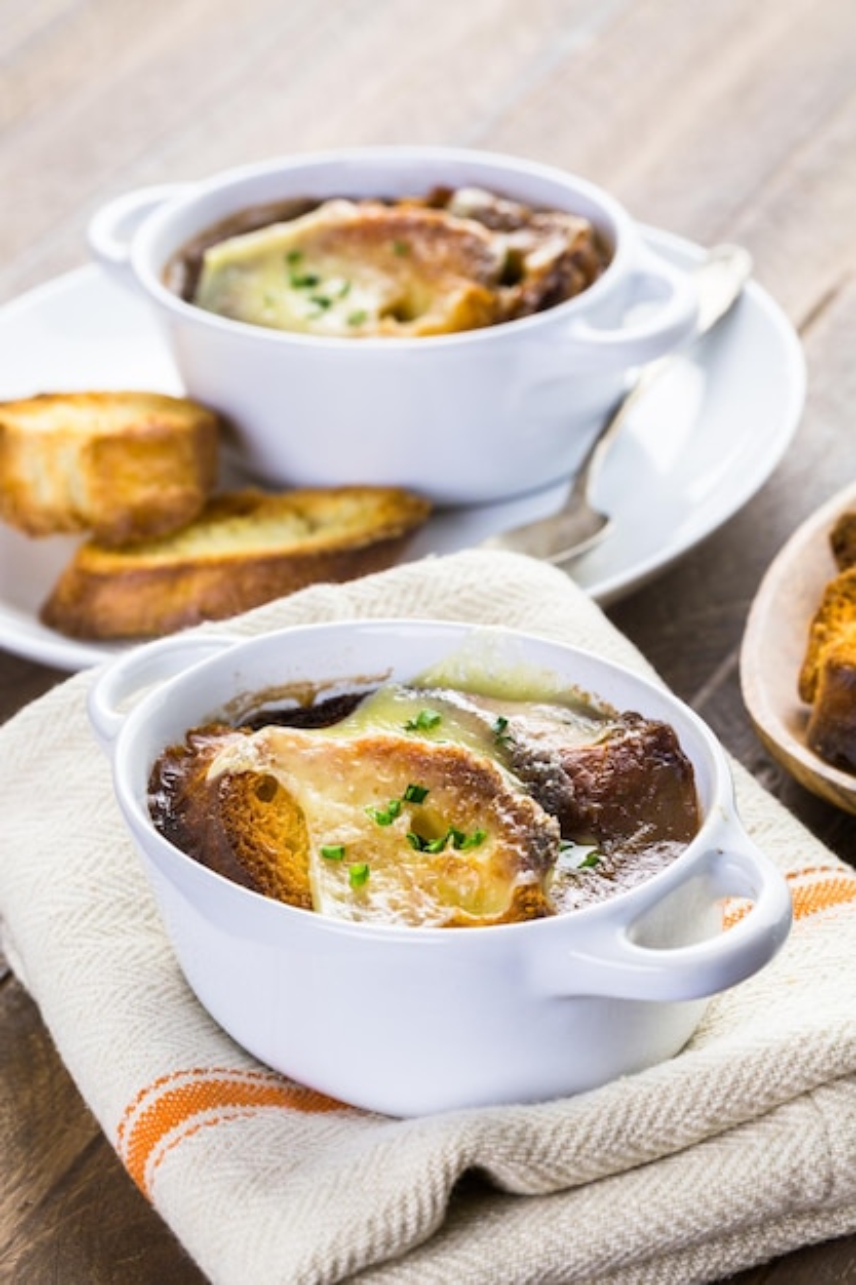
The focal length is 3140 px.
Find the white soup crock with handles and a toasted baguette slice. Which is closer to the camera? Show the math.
White soup crock with handles: pixel (436, 978), depth ≈ 57.0 cm
Toasted baguette slice: pixel (230, 561), depth ≈ 81.3 cm
Comparison: 57.0 < 81.3
Closer to the camera: white soup crock with handles
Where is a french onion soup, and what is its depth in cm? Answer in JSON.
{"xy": [430, 803], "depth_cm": 60.4}
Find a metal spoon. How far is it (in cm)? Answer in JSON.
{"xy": [579, 503], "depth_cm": 86.1}
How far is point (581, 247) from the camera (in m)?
0.88
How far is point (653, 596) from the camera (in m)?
0.83
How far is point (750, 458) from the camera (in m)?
0.87
